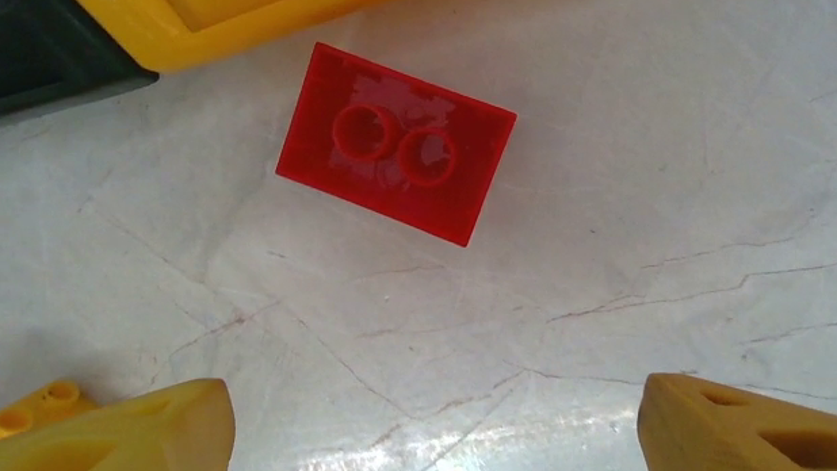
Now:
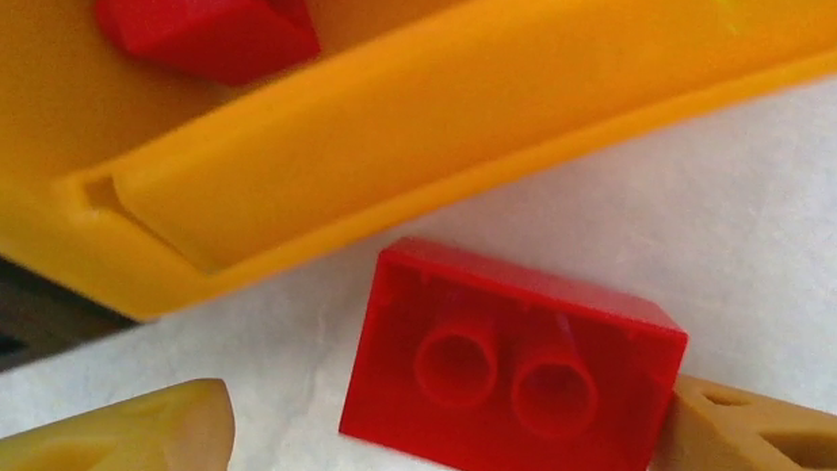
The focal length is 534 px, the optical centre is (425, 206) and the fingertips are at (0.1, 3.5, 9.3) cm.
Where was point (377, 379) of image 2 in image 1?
[305, 135]
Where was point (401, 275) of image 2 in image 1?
[329, 60]
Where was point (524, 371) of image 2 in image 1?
[408, 136]
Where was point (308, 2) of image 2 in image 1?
out of view
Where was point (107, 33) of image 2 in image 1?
out of view
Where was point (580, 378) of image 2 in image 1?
[446, 144]
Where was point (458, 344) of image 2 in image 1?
[365, 118]
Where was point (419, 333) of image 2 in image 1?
[338, 108]
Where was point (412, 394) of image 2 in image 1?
[329, 150]
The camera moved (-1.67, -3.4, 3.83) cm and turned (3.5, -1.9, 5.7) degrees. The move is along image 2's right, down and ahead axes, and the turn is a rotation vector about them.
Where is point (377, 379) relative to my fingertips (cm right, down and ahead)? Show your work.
Match in image 1: (305, 135)
Lens distortion: small
Corrected for the turn = (305, 135) rotated by (-3.5, 1.9, -5.7) degrees = (319, 180)
Parallax in y = 180 − 379 = -199 px
Pixels from centre = 180 − 206 = -26 px
Depth = (focal length × move down − pixels from centre × move ahead) ÷ parallax = (534 × (-3.4) − (-26) × 3.83) ÷ (-199) = (-1815.6 − (-99.58)) ÷ (-199) = -1716.02 ÷ (-199) = 8.6 cm
Right of the camera = (x − centre x) × depth ÷ focal length = (377 − 425) × 8.6 ÷ 534 = -0.8 cm
Down from the camera = (y − centre y) × depth ÷ focal length = (379 − 206) × 8.6 ÷ 534 = 2.8 cm
Offset = (right, down, depth) − fingertips = (-0.8, 2.8, 8.6) − (0.1, 3.5, 9.3) = (-0.9, -0.7, -0.7) cm
Between the fingers? yes
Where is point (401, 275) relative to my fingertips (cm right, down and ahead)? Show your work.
Match in image 1: (329, 60)
Lens distortion: small
Corrected for the turn = (329, 60) rotated by (-3.5, 1.9, -5.7) degrees = (336, 104)
Parallax in y = 104 − 275 = -171 px
Pixels from centre = 104 − 206 = -102 px
Depth = (focal length × move down − pixels from centre × move ahead) ÷ parallax = (534 × (-3.4) − (-102) × 3.83) ÷ (-171) = (-1815.6 − (-390.66)) ÷ (-171) = -1424.94 ÷ (-171) = 8.3 cm
Right of the camera = (x − centre x) × depth ÷ focal length = (401 − 425) × 8.3 ÷ 534 = -0.4 cm
Down from the camera = (y − centre y) × depth ÷ focal length = (275 − 206) × 8.3 ÷ 534 = 1.1 cm
Offset = (right, down, depth) − fingertips = (-0.4, 1.1, 8.3) − (0.1, 3.5, 9.3) = (-0.5, -2.4, -1.0) cm
Between the fingers? no
